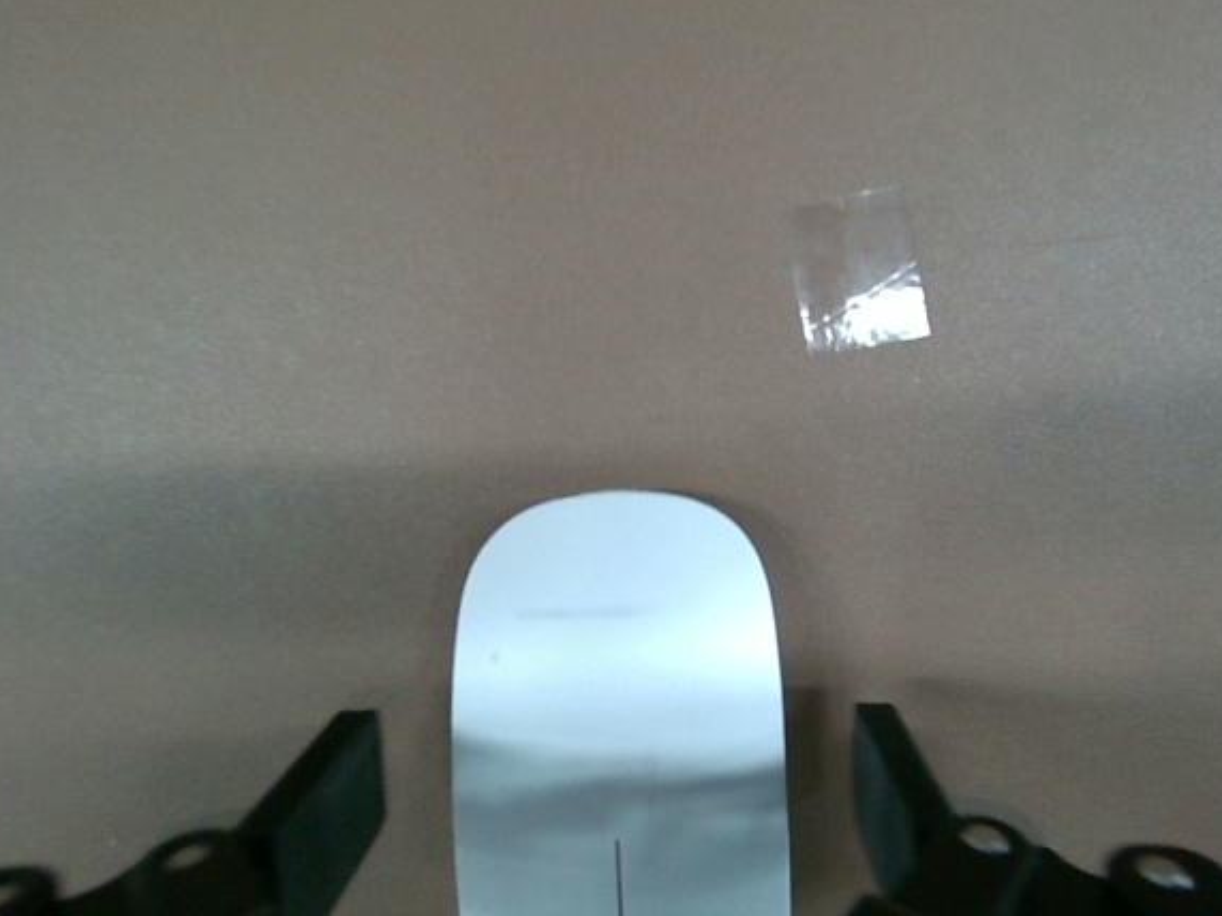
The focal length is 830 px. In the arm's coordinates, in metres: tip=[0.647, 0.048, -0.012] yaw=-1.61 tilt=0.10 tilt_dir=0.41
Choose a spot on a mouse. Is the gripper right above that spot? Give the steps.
Mouse: at (619, 713)
Where the gripper would land: (620, 725)
Gap right in the picture ≈ 0.002 m
Gap up in the picture ≈ 0.008 m
Picture right, in the arm's axes = (cos(yaw), sin(yaw)) = (cos(-1.61), sin(-1.61)) = (-0.039, -0.999)
Picture up, in the arm's axes = (-sin(yaw), cos(yaw)) = (0.999, -0.039)
Move = gap right × picture right + gap up × picture up = 0.002 × (-0.039, -0.999) + 0.008 × (0.999, -0.039) = (0.008, -0.002) m
Goal = tip + move = (0.647, 0.048) + (0.008, -0.002) = (0.655, 0.046) m
Length of the move = √(0.008² + (-0.002)²) = 0.008 m
Lined up (within 0.02 m)? 0.008 < 0.02, so yes
